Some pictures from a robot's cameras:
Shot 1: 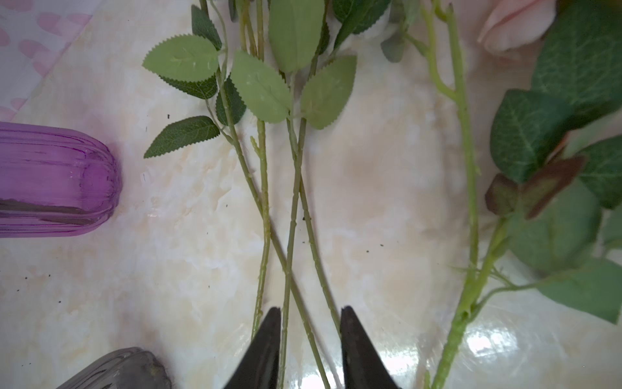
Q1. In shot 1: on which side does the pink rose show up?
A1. right

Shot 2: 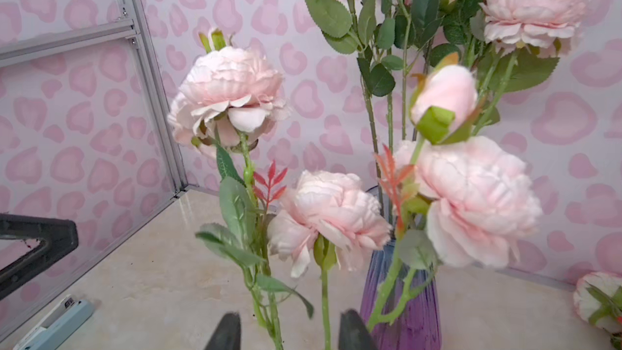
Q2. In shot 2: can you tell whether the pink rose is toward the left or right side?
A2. right

